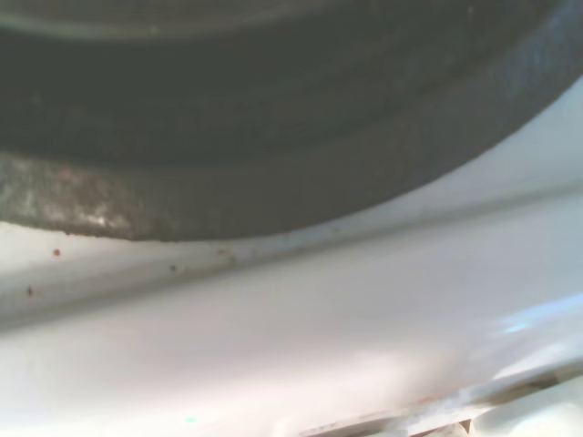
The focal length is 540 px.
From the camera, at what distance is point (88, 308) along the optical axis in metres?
0.093

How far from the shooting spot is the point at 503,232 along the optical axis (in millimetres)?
104

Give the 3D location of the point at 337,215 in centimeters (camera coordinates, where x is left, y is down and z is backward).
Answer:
(-0.7, -0.1, -10.2)

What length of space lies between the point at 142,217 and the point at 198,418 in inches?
1.46

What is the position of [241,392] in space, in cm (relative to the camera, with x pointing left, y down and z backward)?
(1.0, 3.0, -9.7)

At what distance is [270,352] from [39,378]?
1.48 inches

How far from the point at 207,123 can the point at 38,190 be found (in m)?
0.032

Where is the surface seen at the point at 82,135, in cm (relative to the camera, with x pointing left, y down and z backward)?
(3.9, -1.5, -9.8)

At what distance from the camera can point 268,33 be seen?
103mm

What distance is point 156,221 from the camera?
9.9cm

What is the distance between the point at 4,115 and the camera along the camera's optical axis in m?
0.097

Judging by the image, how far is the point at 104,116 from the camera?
99mm

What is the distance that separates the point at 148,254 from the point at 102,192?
14 millimetres

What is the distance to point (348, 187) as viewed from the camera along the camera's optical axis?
102 mm

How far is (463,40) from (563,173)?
1.31 inches

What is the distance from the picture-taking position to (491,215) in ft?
0.347

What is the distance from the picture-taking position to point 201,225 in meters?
0.100

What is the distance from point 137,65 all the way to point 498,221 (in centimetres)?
7.4
